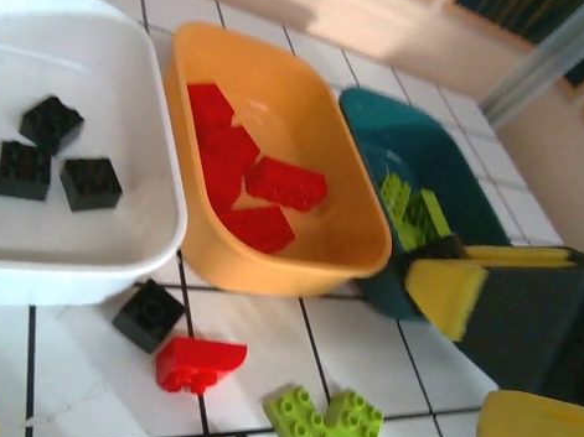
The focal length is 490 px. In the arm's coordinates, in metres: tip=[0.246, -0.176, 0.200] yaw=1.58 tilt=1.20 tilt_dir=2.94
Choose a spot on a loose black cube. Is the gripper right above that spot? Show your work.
Loose black cube: pixel (148, 312)
Spot straight below the gripper: below the picture
Offset right in the picture ≈ 0.033 m
Offset up in the picture ≈ 0.118 m
Picture right, in the arm's axes = (cos(yaw), sin(yaw)) = (cos(1.58), sin(1.58)) = (-0.009, 1.000)
Picture up, in the arm's axes = (-sin(yaw), cos(yaw)) = (-1.000, -0.009)
Move = offset right * picture right + offset up * picture up = 0.033 * (-0.009, 1.000) + 0.118 * (-1.000, -0.009) = (-0.118, 0.032) m
Goal = tip + move = (0.246, -0.176) + (-0.118, 0.032) = (0.128, -0.144) m
Distance to move = sqrt((-0.118)^2 + 0.032^2) = 0.122 m
Lined up (within 0.02 m)? 0.122 >= 0.02, so no
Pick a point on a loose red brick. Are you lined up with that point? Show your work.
Loose red brick: pixel (197, 362)
Spot straight below the gripper: below the picture
Offset right in the picture ≈ 0.063 m
Offset up in the picture ≈ 0.087 m
Picture right, in the arm's axes = (cos(yaw), sin(yaw)) = (cos(1.58), sin(1.58)) = (-0.009, 1.000)
Picture up, in the arm's axes = (-sin(yaw), cos(yaw)) = (-1.000, -0.009)
Move = offset right * picture right + offset up * picture up = 0.063 * (-0.009, 1.000) + 0.087 * (-1.000, -0.009) = (-0.088, 0.062) m
Goal = tip + move = (0.246, -0.176) + (-0.088, 0.062) = (0.158, -0.114) m
Distance to move = sqrt((-0.088)^2 + 0.062^2) = 0.108 m
Lined up (within 0.02 m)? 0.108 >= 0.02, so no
